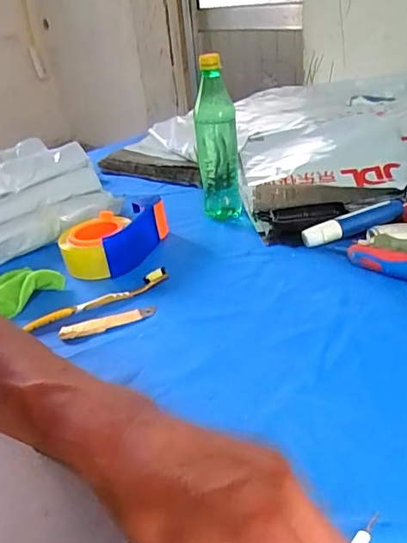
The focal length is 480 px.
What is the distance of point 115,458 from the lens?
0.243m

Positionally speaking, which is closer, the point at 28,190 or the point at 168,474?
the point at 168,474

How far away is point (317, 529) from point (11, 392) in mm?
180

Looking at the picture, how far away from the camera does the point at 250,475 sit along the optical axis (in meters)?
0.228

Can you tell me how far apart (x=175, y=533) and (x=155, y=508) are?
0.047 ft

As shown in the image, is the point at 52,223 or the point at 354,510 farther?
the point at 52,223

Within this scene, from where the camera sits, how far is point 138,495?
0.232 metres

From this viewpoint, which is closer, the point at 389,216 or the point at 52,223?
the point at 389,216

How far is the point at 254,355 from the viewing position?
0.478m

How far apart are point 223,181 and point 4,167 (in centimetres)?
34.3

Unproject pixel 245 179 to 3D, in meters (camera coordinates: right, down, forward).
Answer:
(0.073, -0.158, 0.829)

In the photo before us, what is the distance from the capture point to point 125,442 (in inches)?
9.83

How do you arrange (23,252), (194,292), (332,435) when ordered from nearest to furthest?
(332,435) < (194,292) < (23,252)

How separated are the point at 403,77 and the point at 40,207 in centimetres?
100.4

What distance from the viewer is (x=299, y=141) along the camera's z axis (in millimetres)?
933

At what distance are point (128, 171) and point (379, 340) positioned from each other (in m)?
0.702

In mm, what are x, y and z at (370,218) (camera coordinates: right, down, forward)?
(225, -71, 642)

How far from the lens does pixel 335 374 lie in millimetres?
448

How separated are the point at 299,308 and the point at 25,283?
343mm

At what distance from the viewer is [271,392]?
17.21 inches

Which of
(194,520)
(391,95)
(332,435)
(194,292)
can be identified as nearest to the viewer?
(194,520)

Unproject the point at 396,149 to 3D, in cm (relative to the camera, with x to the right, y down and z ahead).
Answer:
(33.9, -21.4, 83.6)

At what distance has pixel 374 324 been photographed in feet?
1.645
